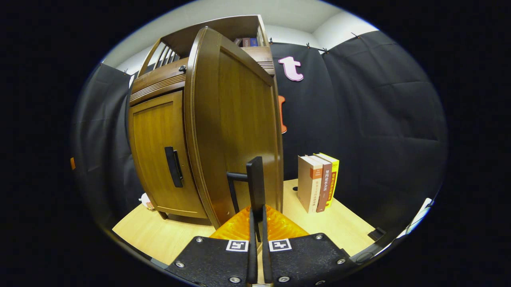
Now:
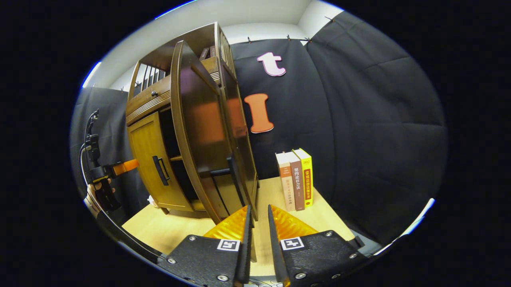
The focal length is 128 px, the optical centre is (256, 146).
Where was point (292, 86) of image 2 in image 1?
[307, 92]
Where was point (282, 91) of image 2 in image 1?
[298, 96]
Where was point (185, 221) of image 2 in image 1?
[191, 228]
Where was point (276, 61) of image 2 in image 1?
[296, 66]
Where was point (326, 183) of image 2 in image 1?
hidden
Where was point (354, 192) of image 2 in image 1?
[354, 197]
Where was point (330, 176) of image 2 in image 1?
hidden
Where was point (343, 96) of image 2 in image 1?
[353, 108]
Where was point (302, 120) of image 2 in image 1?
[314, 126]
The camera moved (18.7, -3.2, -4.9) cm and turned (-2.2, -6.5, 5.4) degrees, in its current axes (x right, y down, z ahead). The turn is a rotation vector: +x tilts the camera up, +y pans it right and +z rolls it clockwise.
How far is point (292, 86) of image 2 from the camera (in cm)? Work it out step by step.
Match in image 1: (307, 92)
Lens distortion: too large to triangulate
Depth by eye ≈ 87.2 cm
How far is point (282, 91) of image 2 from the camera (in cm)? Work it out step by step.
Match in image 1: (298, 96)
Lens distortion: too large to triangulate
Depth by eye ≈ 88.4 cm
